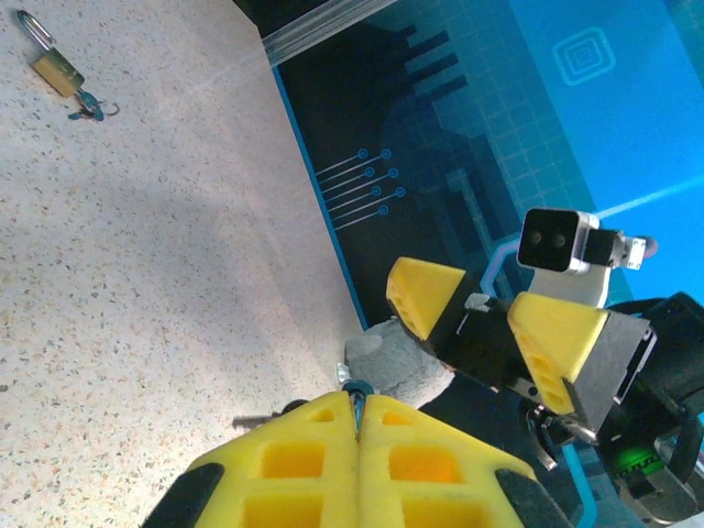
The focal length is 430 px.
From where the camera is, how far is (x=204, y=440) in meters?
0.285

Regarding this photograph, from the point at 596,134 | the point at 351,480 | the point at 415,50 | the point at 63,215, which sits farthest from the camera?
the point at 415,50

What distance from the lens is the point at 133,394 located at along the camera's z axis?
0.811 feet

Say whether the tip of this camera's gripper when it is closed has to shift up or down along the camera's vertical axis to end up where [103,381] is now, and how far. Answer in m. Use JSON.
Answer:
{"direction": "down", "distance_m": 0.030}

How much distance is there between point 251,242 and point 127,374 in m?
0.221

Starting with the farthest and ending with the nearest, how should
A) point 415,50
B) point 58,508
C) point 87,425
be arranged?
point 415,50 → point 87,425 → point 58,508

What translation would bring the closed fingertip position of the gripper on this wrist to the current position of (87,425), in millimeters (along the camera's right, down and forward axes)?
(-136, 48, 122)

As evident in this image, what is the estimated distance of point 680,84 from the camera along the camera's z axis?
631mm

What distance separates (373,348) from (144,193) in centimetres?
34.8

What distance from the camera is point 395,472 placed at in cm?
7.4

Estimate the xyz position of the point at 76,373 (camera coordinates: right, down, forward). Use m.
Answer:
(-0.142, 0.057, 0.219)

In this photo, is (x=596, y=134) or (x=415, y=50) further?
(x=415, y=50)

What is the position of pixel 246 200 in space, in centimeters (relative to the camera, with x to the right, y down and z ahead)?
(-11.7, -7.0, 47.7)

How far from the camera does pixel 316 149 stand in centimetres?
79.8

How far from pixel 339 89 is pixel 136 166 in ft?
1.777

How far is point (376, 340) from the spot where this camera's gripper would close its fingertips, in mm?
491

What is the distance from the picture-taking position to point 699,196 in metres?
0.623

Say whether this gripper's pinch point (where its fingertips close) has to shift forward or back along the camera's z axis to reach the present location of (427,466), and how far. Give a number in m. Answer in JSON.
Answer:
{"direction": "back", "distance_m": 0.021}

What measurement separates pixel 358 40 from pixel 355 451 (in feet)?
2.719

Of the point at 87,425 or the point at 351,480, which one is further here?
the point at 87,425

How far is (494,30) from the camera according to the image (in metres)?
0.707

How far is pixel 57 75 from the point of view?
270 mm

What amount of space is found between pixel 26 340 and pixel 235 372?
164 millimetres

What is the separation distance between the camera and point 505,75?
703mm

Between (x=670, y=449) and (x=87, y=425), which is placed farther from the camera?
(x=670, y=449)

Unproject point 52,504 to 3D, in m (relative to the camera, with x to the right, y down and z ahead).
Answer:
(-0.133, 0.107, 0.188)

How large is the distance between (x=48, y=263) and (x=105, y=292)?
36 mm
